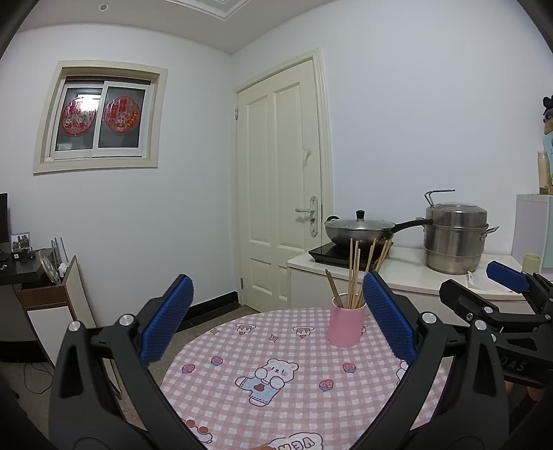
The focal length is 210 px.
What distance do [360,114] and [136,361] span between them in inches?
49.59

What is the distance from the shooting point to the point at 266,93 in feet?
4.858

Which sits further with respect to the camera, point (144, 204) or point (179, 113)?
point (179, 113)

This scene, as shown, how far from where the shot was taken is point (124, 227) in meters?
1.201

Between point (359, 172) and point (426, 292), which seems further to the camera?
point (359, 172)

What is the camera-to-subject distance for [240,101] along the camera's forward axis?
5.541 ft

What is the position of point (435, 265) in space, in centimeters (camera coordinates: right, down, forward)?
(55.4, 18.3, 59.4)

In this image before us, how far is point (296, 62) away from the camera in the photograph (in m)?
1.253

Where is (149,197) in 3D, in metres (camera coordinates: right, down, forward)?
(-0.926, -0.114, 1.338)

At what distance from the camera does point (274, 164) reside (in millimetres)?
1493

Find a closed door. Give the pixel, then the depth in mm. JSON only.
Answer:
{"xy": [280, 180], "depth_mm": 1467}

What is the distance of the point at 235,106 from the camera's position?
173.5cm

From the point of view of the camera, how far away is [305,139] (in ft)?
4.248

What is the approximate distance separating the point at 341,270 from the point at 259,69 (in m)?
1.665

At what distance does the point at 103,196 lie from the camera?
1078 millimetres

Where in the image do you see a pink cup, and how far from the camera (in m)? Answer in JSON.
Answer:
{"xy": [346, 324], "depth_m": 0.387}

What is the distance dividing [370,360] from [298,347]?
0.536 ft

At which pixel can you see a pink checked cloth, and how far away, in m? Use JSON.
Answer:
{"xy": [277, 388], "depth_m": 0.286}

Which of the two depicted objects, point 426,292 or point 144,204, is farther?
point 144,204

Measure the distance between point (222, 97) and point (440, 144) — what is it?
1.761 metres
